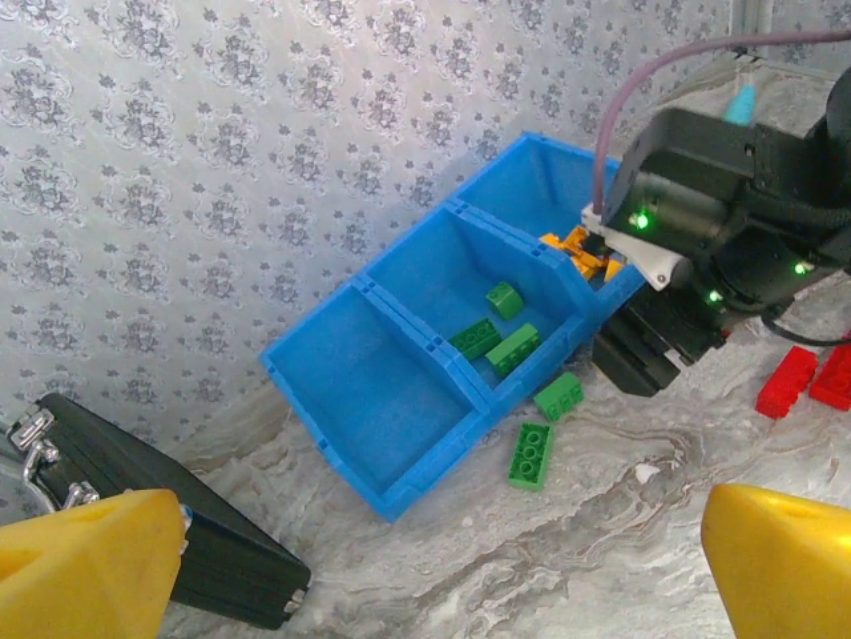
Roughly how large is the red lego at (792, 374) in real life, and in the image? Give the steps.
True size ≈ 7.1 cm
Opposite edges: (765, 416), (809, 351)
Size in the image = sqrt((809 - 765)^2 + (416 - 351)^2) = 78 px
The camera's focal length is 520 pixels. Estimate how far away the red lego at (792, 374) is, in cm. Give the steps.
Distance from the camera = focal length * true size / size in the image = 520 * 7.1 / 78 = 47.3 cm
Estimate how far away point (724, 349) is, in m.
0.54
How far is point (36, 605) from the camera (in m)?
0.06
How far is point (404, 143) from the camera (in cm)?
67.5
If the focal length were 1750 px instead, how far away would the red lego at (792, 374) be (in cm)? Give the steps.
Distance from the camera = focal length * true size / size in the image = 1750 * 7.1 / 78 = 159.3 cm
